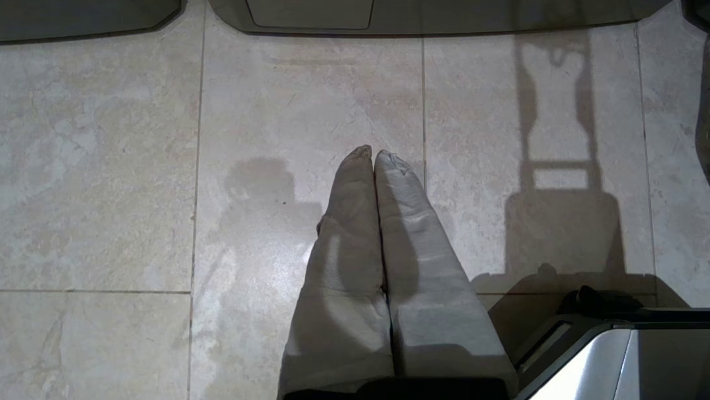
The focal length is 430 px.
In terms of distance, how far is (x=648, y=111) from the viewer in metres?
0.67

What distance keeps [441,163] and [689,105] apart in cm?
38.6

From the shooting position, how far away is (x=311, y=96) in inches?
25.36

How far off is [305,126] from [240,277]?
240 mm

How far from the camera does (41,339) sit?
0.60 metres

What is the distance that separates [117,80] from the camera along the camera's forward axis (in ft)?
2.06

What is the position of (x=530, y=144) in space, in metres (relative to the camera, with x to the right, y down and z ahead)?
(0.258, -0.083, 0.654)

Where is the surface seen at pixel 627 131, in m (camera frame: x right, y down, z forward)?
(0.405, -0.102, 0.662)

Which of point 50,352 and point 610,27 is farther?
point 610,27

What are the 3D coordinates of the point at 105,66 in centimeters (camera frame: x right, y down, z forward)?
(-37.6, -20.1, 62.7)

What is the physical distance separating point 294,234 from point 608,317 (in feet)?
1.29

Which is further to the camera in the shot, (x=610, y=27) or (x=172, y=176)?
(x=610, y=27)

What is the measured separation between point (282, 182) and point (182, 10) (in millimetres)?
306

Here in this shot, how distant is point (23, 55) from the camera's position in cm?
61.9

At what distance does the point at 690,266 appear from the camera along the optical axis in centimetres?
64.9

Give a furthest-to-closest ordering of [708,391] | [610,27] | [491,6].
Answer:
[610,27], [491,6], [708,391]

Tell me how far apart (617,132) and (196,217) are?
63.6cm

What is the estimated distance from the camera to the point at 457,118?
652mm

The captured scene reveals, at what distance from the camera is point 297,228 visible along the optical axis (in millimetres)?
628

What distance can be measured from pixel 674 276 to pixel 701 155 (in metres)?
0.18

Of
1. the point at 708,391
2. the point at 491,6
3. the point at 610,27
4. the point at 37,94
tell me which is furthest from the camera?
the point at 610,27

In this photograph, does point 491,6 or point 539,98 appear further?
point 539,98

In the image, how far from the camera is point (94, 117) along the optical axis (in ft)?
2.04
